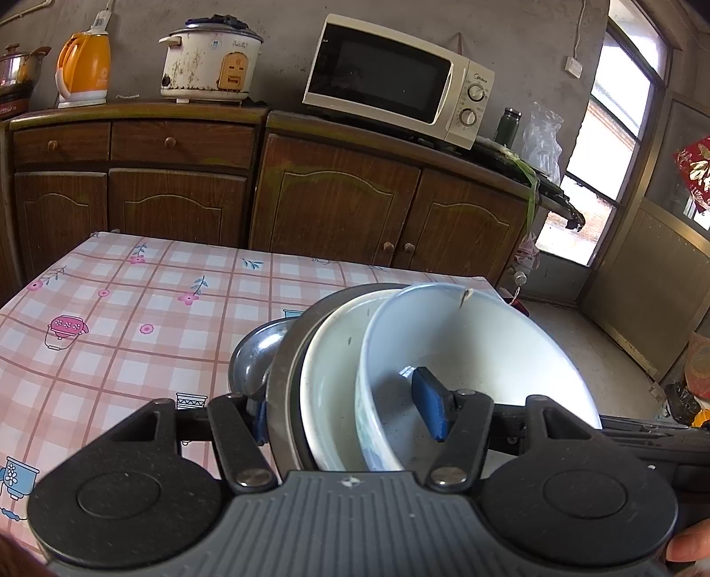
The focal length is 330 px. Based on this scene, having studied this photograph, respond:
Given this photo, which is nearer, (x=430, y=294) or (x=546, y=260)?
(x=430, y=294)

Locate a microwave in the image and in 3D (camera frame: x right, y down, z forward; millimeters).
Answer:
(395, 76), at (103, -540, 651)

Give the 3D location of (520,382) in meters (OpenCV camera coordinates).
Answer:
(0.089, 0.042, 0.155)

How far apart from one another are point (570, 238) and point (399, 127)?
5.447 feet

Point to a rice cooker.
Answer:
(209, 62)

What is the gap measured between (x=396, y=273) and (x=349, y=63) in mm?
507

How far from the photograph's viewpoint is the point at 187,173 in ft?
2.105

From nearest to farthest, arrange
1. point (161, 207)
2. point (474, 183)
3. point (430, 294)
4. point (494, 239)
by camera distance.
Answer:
point (430, 294) < point (161, 207) < point (474, 183) < point (494, 239)

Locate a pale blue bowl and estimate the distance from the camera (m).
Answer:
(479, 351), 0.164 m

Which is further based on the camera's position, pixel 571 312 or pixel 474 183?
pixel 571 312

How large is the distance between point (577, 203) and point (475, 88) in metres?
1.440

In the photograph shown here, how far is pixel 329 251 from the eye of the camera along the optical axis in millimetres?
811

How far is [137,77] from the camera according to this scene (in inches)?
30.69

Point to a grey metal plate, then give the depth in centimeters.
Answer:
(289, 369), 11.2 centimeters

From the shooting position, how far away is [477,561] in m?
0.037

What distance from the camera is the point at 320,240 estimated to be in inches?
31.14

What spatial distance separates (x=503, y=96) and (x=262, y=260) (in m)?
1.191

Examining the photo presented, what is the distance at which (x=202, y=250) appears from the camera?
55.4cm

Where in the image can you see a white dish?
(333,369)

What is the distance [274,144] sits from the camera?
0.644 meters

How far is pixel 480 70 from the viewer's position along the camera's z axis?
64.8 centimetres

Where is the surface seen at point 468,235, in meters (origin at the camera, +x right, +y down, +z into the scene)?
(0.315, -0.181, 0.850)

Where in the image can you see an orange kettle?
(84,67)
